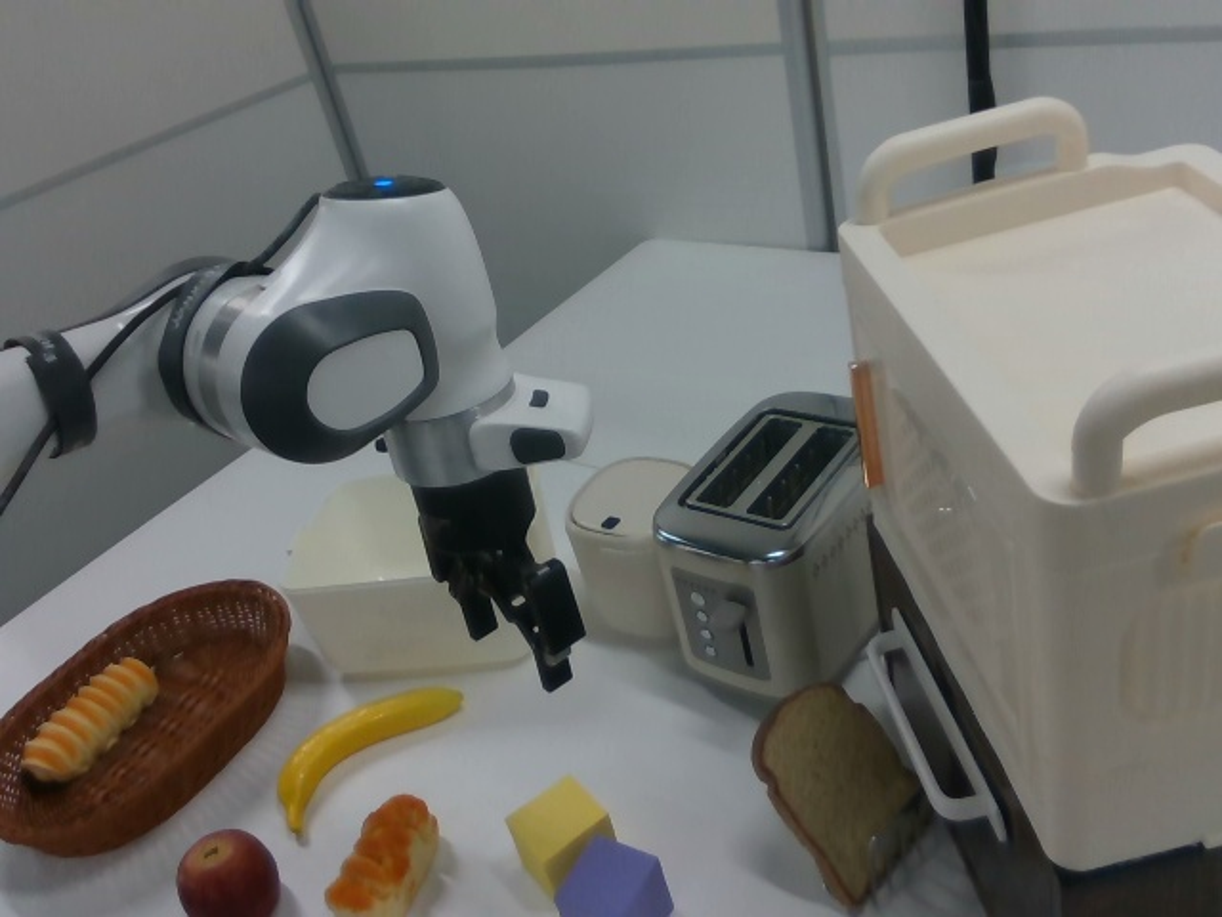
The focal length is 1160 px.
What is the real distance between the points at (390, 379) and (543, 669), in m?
0.25
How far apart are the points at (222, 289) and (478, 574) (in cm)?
24.3
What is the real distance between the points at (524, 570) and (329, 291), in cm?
22.4
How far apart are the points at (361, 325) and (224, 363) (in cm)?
7.4
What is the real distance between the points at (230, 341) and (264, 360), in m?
0.03
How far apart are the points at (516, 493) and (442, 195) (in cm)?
19.3
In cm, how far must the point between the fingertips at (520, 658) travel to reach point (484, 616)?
4.6
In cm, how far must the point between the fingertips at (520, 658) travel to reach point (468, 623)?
4.8
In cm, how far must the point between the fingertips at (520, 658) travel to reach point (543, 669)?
5.5
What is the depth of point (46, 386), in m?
0.61
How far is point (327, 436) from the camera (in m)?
0.61
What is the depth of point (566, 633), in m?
0.75
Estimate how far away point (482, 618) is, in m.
0.85
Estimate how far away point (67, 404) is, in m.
0.62
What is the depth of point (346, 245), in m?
0.62
